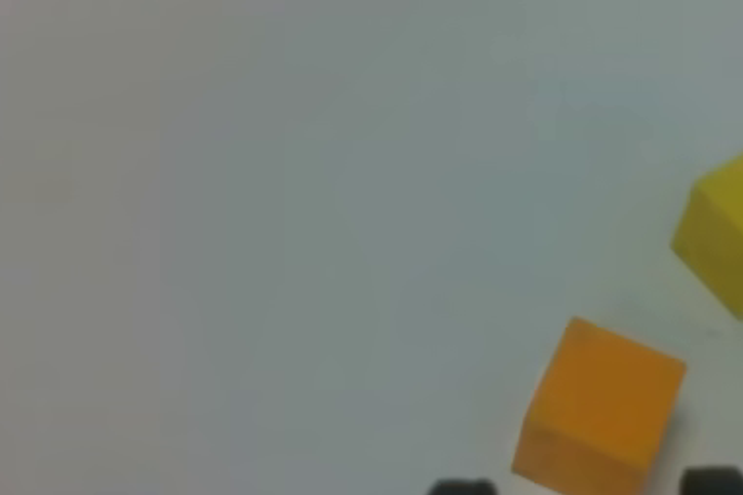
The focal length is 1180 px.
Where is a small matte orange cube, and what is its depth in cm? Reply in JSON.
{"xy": [597, 416], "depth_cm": 35.9}
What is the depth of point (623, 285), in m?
0.438
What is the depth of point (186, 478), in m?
0.369
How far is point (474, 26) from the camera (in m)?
0.509
